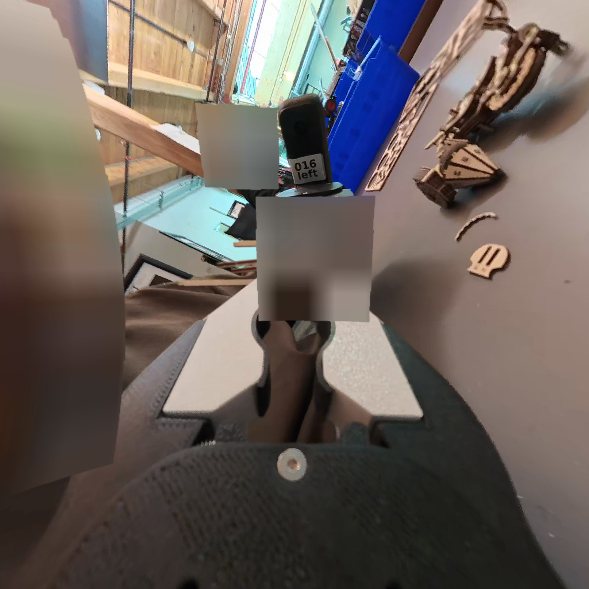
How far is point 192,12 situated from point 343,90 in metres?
4.674

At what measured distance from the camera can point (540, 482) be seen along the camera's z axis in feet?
0.340

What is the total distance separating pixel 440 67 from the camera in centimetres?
38.6

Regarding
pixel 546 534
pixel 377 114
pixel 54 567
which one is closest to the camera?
pixel 54 567

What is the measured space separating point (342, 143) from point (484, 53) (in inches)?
10.83

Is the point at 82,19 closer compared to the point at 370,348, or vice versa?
the point at 370,348

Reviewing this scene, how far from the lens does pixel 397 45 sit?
24.76 inches

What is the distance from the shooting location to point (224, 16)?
4.523 m

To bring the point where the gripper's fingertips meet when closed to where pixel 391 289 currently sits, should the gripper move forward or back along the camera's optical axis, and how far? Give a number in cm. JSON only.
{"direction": "forward", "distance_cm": 11.9}

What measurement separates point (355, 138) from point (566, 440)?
0.582 meters

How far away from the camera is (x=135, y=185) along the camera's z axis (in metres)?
4.176

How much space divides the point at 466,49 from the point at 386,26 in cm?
42.1

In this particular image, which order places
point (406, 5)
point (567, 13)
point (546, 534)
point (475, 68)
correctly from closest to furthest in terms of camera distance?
point (546, 534) → point (567, 13) → point (475, 68) → point (406, 5)

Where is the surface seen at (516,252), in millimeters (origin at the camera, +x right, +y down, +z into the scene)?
(139, -26, 154)

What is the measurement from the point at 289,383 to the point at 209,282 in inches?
9.58

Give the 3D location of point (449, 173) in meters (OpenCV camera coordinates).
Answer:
(0.130, -0.101, 0.207)

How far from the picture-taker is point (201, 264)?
4.005 metres

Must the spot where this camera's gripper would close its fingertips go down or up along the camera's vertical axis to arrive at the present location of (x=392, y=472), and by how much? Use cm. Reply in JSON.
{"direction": "down", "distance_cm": 5.0}

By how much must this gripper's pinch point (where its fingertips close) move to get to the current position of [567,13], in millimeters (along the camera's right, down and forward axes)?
(214, -205, 41)

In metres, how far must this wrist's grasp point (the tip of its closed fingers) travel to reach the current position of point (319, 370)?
0.086

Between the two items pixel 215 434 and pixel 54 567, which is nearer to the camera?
pixel 54 567

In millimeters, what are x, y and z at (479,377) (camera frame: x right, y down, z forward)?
(108, 49, 145)

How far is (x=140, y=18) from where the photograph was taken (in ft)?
10.307

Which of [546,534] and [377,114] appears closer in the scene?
[546,534]

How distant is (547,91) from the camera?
181mm

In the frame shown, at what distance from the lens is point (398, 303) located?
0.822 feet

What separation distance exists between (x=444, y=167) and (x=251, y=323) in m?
0.218
